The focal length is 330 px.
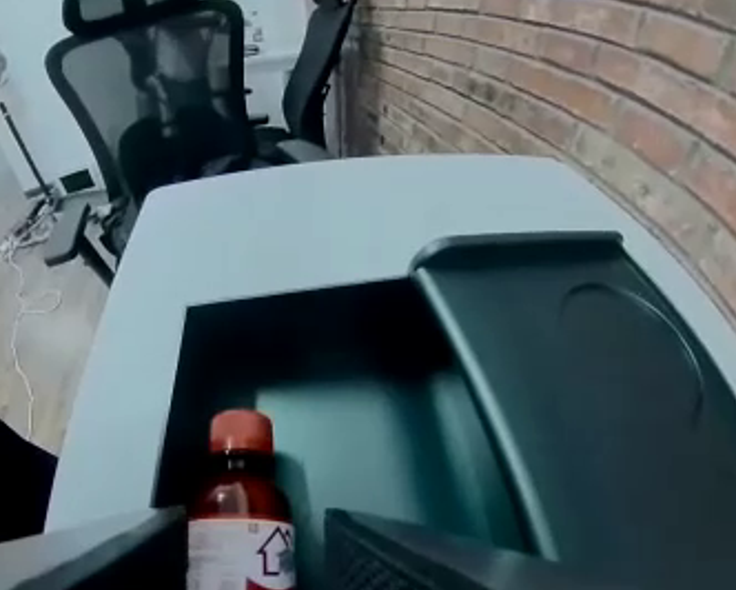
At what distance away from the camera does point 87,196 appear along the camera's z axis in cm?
188.9

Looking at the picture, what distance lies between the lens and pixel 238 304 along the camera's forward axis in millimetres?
160

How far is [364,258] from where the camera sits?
0.286 metres

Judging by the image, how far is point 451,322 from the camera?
0.490ft

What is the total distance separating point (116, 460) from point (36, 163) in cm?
301.8

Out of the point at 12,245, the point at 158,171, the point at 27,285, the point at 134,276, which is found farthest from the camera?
the point at 12,245

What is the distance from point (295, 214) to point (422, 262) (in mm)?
197

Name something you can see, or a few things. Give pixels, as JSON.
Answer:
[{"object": "small bottle", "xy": [242, 564]}]

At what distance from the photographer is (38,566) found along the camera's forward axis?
28 mm

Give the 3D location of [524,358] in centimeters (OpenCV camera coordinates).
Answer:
(6.5, 2.4, 13.9)

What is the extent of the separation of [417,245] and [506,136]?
463 millimetres

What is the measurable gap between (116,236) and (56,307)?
0.964m

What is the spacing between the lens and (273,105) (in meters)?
1.578

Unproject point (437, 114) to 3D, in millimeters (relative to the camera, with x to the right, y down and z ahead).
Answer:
(190, -446, 837)

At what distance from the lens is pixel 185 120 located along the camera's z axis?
762mm

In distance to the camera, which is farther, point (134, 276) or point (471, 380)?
point (134, 276)

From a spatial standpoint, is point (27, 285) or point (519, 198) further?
point (27, 285)

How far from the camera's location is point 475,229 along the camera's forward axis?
1.106 ft
